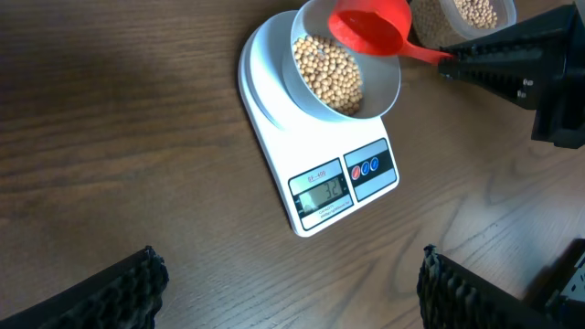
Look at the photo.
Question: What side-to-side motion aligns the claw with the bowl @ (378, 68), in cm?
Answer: right 8.7 centimeters

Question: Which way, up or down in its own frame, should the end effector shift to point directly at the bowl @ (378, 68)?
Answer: up

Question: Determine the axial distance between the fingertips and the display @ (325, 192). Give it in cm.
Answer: 19.4 centimeters

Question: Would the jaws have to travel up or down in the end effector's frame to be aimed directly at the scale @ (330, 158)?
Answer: down

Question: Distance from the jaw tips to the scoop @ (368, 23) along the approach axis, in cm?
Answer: 17.9 centimeters

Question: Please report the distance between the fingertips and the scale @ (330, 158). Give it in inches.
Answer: 8.9 inches

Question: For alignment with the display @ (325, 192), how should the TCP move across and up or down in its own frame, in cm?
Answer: right 3.2 centimeters and down 9.0 centimeters

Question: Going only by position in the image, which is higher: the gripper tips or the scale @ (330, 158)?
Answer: the scale @ (330, 158)

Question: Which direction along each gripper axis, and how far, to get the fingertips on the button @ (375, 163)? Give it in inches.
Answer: right 3.7 inches, down 3.1 inches and forward 9.4 inches

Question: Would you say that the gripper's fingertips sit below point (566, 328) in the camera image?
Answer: no

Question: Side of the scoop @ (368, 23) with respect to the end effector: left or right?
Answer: right

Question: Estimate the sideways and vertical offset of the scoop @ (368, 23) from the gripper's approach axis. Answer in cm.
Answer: right 5.7 centimeters and up 7.0 centimeters

